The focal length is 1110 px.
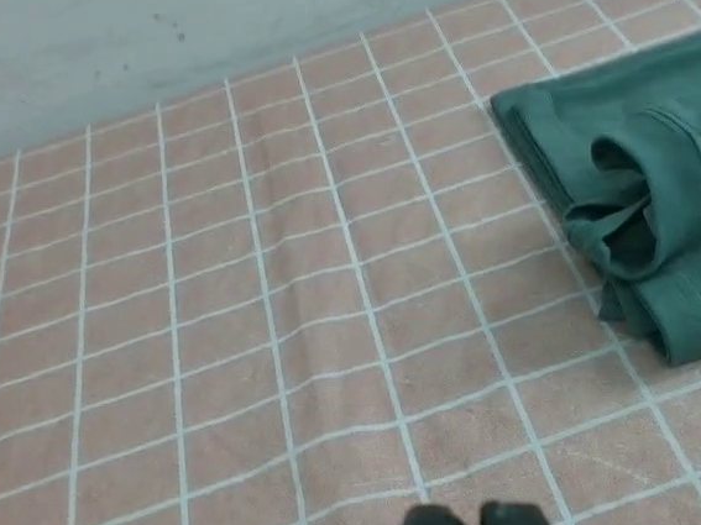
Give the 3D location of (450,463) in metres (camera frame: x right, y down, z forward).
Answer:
(0.040, 0.080, 0.440)

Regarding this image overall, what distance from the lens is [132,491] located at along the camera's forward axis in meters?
0.483

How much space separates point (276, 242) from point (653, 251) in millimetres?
221

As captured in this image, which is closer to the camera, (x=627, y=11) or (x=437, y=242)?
(x=437, y=242)

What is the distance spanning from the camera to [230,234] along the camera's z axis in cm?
62.5

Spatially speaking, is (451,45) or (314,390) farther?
(451,45)

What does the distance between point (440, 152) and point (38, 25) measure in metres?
0.296

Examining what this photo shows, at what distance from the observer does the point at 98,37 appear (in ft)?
2.517

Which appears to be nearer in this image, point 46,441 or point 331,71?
point 46,441

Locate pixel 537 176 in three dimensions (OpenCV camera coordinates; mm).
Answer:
(97, -45, 576)

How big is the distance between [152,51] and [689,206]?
17.54 inches

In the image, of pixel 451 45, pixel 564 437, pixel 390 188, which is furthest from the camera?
pixel 451 45

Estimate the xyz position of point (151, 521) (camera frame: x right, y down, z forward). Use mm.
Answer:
(-81, 107, 464)

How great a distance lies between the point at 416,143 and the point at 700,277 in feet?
0.760

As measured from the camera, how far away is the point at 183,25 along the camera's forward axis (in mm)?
774

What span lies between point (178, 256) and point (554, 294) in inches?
8.73

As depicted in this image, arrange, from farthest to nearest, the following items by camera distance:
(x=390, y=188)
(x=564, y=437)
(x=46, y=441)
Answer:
(x=390, y=188)
(x=46, y=441)
(x=564, y=437)

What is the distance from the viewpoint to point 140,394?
534 mm

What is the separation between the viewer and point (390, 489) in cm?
43.5

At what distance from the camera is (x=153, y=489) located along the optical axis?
47.9 cm

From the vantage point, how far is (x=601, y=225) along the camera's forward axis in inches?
18.31

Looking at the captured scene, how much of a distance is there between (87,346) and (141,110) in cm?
26.9

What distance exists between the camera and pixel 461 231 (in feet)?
1.847
